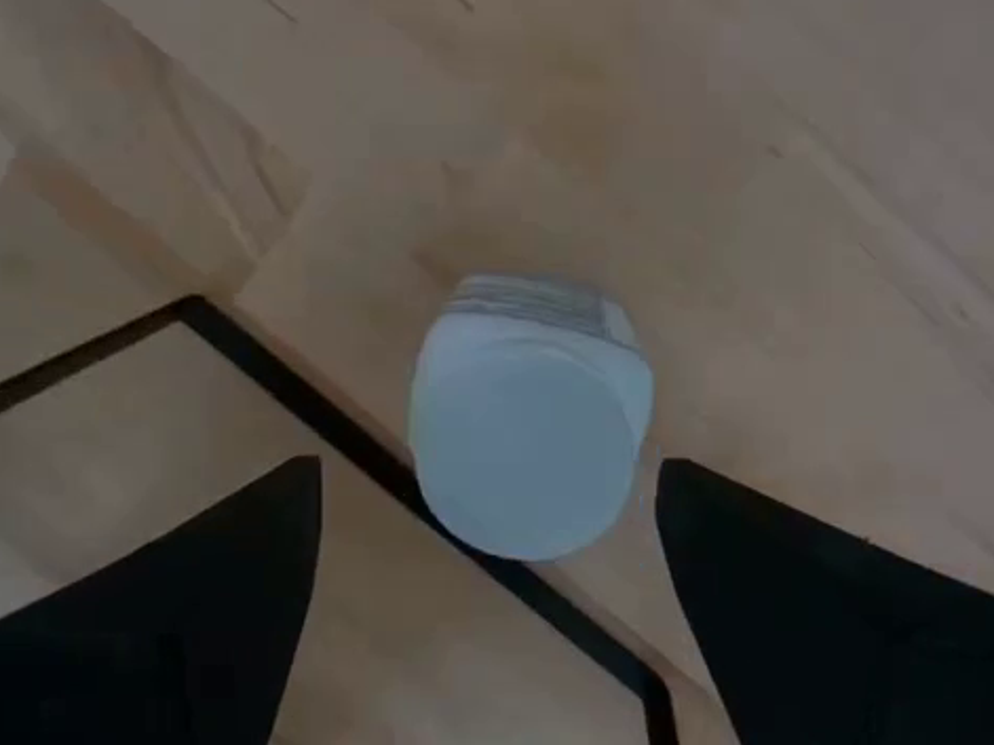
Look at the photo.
Should the gripper move down or up in the image if it needs to close in on the white bottle?
up
Given the fingertips' 1 centimeter straight-line range, does the round white cap seen at column 518, row 425 lie out of range? Yes or no?
yes
